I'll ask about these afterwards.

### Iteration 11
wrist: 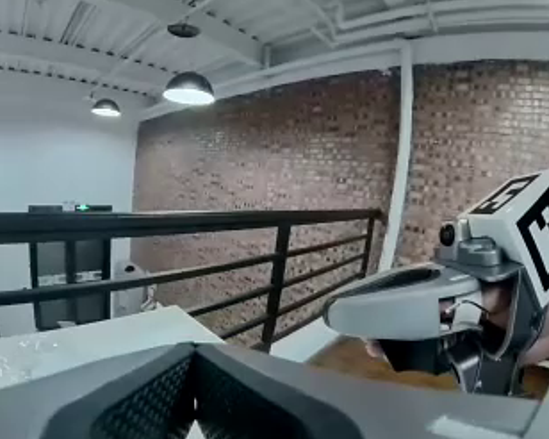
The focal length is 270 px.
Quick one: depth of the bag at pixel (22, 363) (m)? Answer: The depth at the bag at pixel (22, 363) is 0.31 m.

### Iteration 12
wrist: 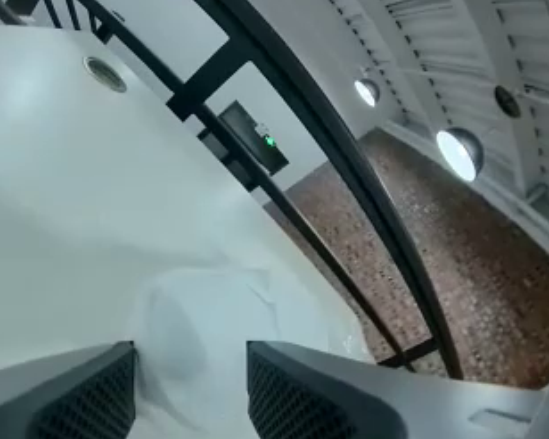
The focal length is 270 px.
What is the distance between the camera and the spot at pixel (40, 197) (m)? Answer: In camera coordinates, the spot at pixel (40, 197) has a depth of 0.12 m.
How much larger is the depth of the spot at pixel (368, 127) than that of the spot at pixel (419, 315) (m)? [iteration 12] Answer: With the spot at pixel (419, 315) set to zero depth, the spot at pixel (368, 127) sits at 3.55 m.
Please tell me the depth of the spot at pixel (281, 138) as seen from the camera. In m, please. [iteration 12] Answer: The picture puts the spot at pixel (281, 138) at a depth of 6.53 m.
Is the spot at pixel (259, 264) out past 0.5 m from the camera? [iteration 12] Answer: no
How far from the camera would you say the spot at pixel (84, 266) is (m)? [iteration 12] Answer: Along the camera's viewing axis, the spot at pixel (84, 266) is 0.13 m out.
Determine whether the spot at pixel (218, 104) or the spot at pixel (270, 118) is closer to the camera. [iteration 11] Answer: Measured from the camera, the closer of the spot at pixel (218, 104) and the spot at pixel (270, 118) is the spot at pixel (270, 118).
